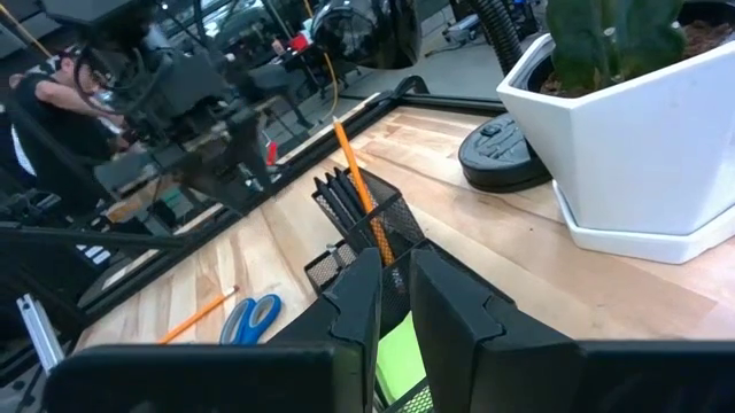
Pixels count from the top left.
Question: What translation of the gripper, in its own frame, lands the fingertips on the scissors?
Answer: Left by 14.0 centimeters, down by 21.2 centimeters, forward by 25.0 centimeters

